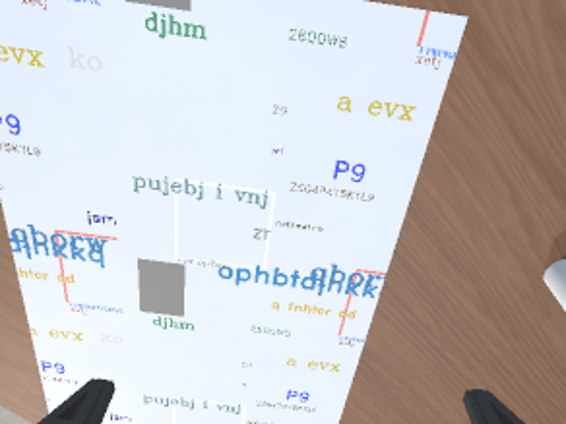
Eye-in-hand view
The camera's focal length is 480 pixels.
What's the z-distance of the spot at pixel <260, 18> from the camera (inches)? 8.3 inches.
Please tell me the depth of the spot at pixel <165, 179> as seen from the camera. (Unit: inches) 9.7 inches.
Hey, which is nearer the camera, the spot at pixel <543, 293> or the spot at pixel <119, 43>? The spot at pixel <119, 43>.
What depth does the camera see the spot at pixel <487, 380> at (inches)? 12.0 inches.
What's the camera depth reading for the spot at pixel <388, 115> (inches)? 9.0 inches.
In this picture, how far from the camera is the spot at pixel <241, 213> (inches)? 10.0 inches.
